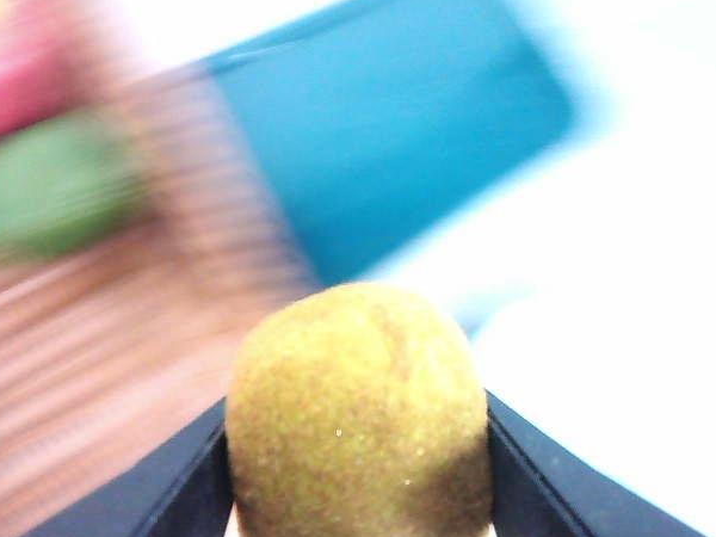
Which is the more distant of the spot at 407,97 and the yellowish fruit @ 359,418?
The spot at 407,97.

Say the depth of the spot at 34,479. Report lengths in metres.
Around 0.25 m.

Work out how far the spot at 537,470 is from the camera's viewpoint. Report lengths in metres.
Around 0.09 m.

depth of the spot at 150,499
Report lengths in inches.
Around 3 in.

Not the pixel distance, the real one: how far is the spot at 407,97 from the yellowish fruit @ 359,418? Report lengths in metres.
Around 0.30 m.

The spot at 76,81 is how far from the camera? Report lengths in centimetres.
Around 26 cm.

